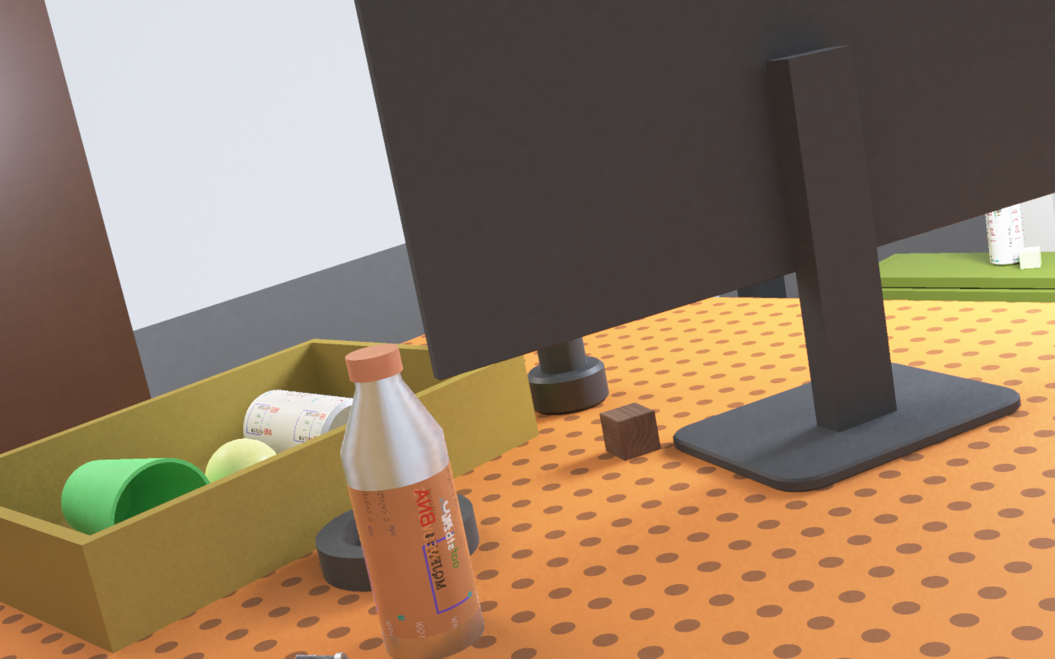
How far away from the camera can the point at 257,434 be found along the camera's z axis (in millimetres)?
1061

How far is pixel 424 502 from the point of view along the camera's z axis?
67.9 cm

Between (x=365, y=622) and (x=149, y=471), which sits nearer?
(x=365, y=622)

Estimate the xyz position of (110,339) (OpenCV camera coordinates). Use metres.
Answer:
(-0.821, 0.020, 2.430)

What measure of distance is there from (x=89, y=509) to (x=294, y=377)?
348 millimetres

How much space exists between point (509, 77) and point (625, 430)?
0.303m

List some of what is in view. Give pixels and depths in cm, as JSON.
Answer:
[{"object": "bottle", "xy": [407, 514], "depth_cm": 67.7}]

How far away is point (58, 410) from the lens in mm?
2362

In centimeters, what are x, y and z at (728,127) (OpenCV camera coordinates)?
(13.9, -14.0, 85.5)

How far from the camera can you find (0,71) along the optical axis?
2264 mm

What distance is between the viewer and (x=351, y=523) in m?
0.870

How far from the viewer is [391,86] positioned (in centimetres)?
74.7

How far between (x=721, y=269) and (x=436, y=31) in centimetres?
26.3

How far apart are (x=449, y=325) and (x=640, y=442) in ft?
0.779

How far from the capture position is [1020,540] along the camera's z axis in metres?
0.704

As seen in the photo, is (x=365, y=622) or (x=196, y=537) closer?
(x=365, y=622)

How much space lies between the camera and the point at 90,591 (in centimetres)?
78.2
